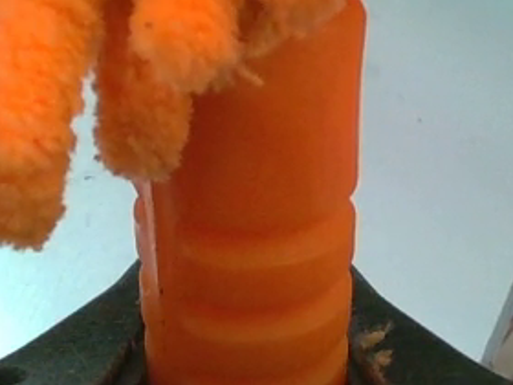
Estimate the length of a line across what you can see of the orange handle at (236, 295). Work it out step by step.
Real span ≈ 2.4 cm
Opposite edges: (143, 291), (348, 301)
Span in pixels = √((348 − 143)² + (301 − 291)²) = 205 px
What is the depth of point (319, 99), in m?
0.074
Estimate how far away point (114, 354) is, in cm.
8.4
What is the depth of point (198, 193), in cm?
7.6
